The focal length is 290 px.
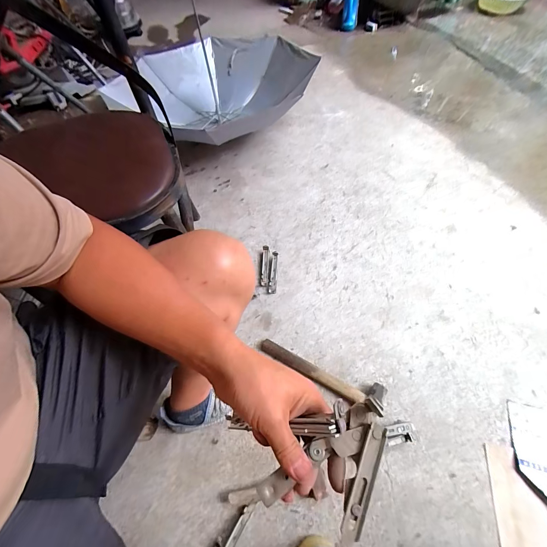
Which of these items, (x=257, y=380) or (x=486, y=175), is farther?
(x=486, y=175)

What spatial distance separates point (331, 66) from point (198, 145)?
93.9cm

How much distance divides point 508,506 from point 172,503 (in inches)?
29.58

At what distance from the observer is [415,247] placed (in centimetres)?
99.2

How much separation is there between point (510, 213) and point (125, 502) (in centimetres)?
150.8

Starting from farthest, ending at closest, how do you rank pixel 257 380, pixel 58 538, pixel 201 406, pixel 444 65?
pixel 444 65
pixel 201 406
pixel 58 538
pixel 257 380

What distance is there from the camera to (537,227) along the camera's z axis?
1.049 m

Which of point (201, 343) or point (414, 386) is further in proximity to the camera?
point (414, 386)

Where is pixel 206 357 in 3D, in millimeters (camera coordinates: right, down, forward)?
(-71, 90, 303)

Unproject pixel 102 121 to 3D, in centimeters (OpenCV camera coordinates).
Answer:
(-35.9, -32.0, 60.0)

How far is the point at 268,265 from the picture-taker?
3.090ft

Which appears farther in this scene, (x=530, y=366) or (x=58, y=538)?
(x=530, y=366)

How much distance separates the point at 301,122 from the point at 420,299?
3.246ft

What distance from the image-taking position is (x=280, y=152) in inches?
50.25

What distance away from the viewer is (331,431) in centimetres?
27.2

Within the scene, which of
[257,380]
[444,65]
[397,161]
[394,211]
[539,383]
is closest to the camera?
[257,380]

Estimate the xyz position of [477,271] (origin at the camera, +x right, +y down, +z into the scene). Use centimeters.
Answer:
(67.3, -0.7, 94.1)

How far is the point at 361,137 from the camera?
51.83 inches

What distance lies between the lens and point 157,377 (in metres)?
0.419

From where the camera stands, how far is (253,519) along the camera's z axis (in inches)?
24.84

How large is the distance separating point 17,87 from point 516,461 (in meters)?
2.569

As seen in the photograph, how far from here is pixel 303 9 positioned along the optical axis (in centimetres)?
190.7

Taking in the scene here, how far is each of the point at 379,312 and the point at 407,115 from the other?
1.089 meters
